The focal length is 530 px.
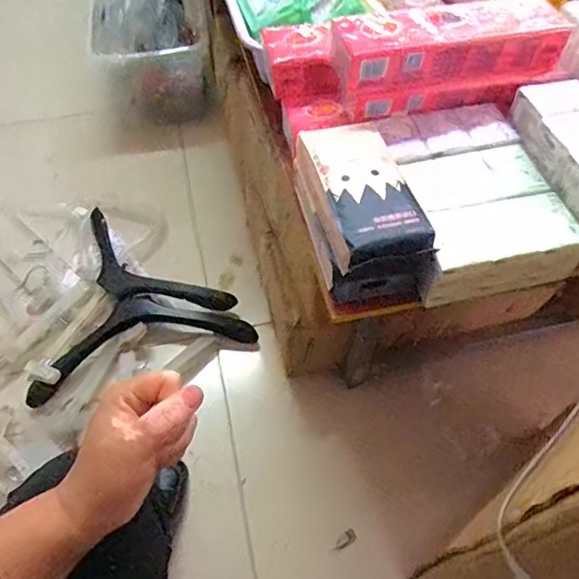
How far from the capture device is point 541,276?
21.58 inches

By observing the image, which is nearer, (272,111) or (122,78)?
(272,111)

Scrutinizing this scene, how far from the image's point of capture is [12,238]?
1.210 meters

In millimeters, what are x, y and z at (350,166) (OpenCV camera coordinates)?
(63, -127, 540)

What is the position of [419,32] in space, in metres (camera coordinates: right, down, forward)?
(0.143, -0.282, 0.570)

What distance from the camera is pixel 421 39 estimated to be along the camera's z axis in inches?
22.13

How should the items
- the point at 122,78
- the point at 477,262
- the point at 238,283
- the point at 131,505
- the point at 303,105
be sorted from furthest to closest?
1. the point at 122,78
2. the point at 238,283
3. the point at 303,105
4. the point at 477,262
5. the point at 131,505

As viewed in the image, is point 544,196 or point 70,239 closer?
point 544,196

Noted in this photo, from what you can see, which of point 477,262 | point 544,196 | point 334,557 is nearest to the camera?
point 477,262

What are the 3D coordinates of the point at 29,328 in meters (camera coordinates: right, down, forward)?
(-0.503, 0.075, 1.012)

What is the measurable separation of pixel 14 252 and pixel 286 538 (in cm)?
87.5

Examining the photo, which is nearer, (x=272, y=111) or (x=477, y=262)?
(x=477, y=262)

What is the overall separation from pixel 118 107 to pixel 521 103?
1.173 meters

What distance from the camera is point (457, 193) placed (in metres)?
0.560

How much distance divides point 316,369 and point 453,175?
0.504m

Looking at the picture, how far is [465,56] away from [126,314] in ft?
2.470

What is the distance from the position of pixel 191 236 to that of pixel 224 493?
0.594 meters

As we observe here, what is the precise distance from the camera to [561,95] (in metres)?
0.582

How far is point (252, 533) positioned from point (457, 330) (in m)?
0.498

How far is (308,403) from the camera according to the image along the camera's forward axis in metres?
0.971

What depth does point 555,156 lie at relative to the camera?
0.557m

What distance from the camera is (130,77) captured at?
1413mm

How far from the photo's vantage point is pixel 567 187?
0.550 m
